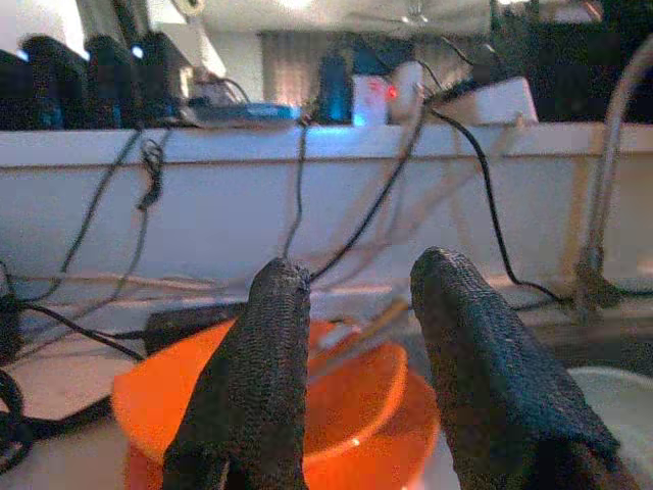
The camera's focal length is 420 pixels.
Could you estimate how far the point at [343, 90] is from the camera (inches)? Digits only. 20
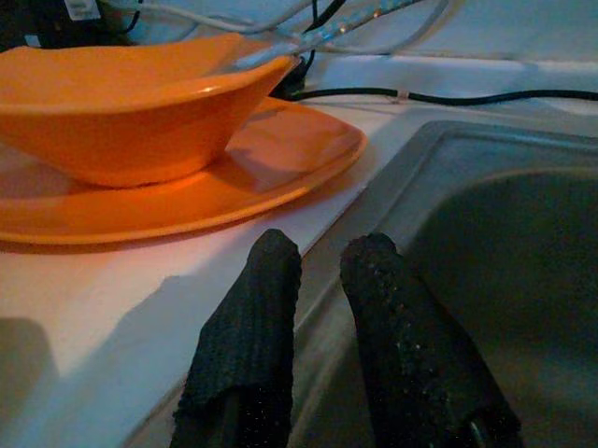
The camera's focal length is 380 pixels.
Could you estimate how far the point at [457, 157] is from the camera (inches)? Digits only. 9
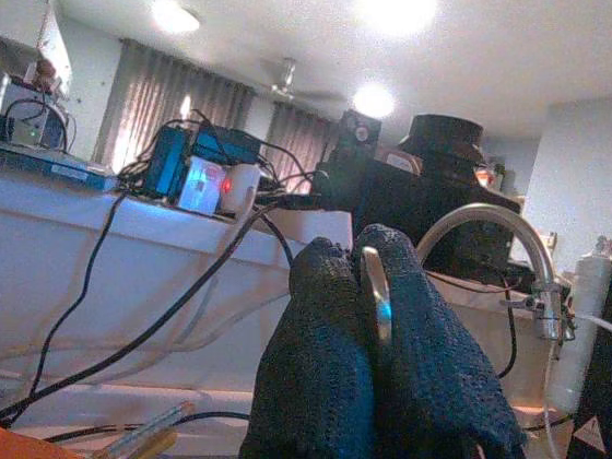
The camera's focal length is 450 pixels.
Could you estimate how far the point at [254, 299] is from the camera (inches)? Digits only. 20
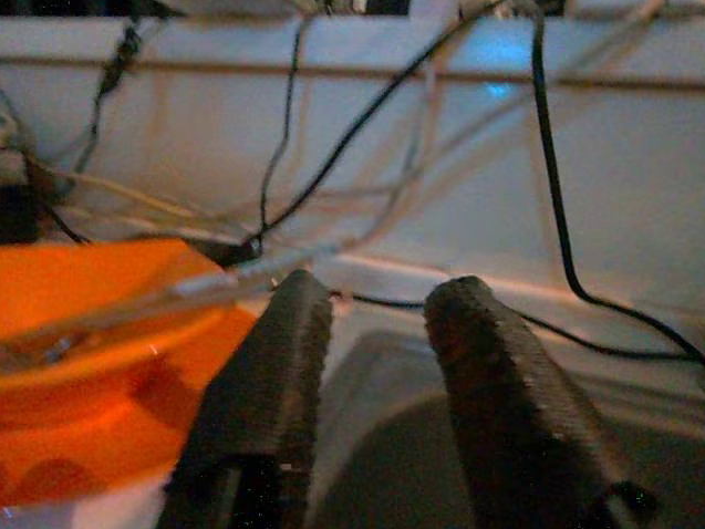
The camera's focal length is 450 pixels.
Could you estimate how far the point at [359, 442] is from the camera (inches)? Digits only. 9
